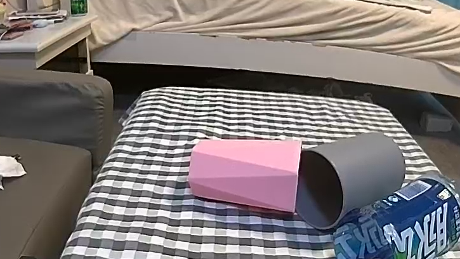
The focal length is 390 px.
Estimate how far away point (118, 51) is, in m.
1.539
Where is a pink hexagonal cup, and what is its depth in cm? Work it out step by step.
Position in the image: (244, 172)
Edges: (190, 165), (298, 176)
Size in the image = sqrt((298 - 190)^2 + (176 - 165)^2) = 109 px
True size ≈ 9.6 cm
Depth = focal length * true size / size in the image = 390 * 9.6 / 109 = 34.3 cm
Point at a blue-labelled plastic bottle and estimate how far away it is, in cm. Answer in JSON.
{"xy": [417, 223], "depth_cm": 23.9}
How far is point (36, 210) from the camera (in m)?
0.655
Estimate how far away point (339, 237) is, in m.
0.279
